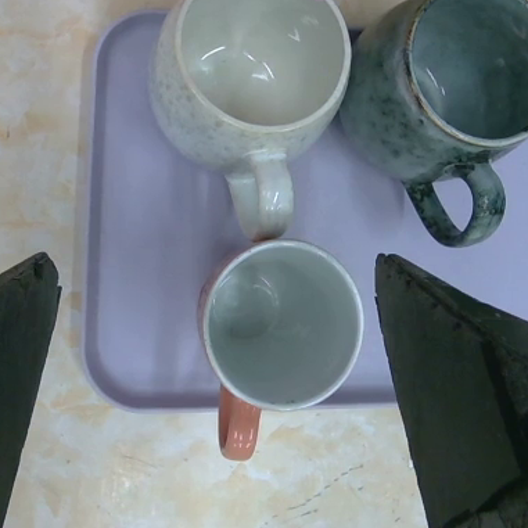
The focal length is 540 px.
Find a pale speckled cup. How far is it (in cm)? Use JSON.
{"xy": [251, 60], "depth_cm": 31.0}
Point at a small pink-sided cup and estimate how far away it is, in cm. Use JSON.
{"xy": [279, 308], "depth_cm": 30.2}
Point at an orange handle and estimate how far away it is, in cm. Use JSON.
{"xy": [239, 416], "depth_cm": 23.1}
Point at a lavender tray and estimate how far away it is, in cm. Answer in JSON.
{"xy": [161, 215], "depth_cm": 30.5}
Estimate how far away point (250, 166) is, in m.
0.251
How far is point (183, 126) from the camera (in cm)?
24.7
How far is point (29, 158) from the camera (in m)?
0.300
